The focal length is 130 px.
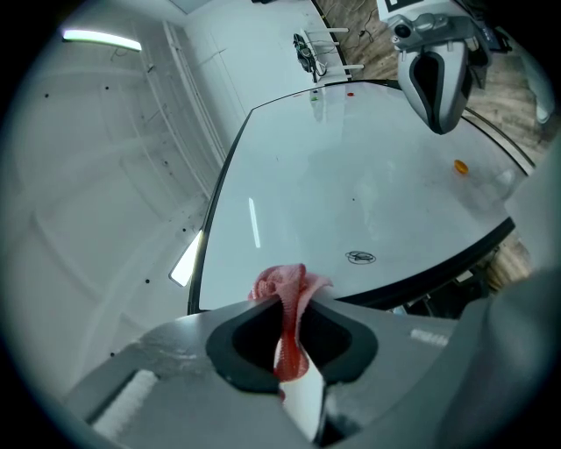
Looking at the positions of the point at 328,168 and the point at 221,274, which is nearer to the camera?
the point at 221,274

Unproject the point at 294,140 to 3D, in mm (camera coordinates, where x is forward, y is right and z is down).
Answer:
(273, 25, -197)

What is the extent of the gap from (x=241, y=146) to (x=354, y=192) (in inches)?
14.19

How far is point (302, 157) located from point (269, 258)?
0.188 meters

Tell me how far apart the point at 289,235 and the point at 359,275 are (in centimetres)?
8.4

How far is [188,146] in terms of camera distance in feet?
6.146

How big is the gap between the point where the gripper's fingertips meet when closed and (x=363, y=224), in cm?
9.7

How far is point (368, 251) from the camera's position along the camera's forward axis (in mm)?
113

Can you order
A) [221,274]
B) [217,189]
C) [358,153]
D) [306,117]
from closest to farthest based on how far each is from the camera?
[221,274] → [358,153] → [217,189] → [306,117]

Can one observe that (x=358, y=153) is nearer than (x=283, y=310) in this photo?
No

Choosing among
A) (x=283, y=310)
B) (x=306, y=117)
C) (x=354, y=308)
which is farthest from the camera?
(x=306, y=117)

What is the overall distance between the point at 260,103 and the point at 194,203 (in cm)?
233.7

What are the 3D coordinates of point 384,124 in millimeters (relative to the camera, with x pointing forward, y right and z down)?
(211, 226, -227)

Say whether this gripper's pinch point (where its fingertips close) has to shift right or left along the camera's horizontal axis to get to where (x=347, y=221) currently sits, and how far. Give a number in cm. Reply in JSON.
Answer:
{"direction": "right", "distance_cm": 6.2}

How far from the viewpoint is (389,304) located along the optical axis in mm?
84

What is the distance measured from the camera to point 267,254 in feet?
0.488

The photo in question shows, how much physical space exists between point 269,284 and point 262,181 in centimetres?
17.9

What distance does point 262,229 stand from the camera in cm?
17.1

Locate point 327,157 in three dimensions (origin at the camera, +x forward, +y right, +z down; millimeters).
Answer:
(204, 75, -117)

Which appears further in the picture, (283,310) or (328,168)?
(328,168)

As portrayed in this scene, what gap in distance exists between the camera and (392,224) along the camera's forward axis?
0.115 metres

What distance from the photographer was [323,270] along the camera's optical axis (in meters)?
0.120

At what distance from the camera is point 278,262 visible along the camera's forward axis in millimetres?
139

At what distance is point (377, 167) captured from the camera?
15.9cm

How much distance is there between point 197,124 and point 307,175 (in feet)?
8.955

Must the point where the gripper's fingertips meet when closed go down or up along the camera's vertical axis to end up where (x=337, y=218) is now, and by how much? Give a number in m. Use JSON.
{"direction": "up", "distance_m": 0.062}

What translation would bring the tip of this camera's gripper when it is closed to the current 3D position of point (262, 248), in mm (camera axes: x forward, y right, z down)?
(46, -33, -27)
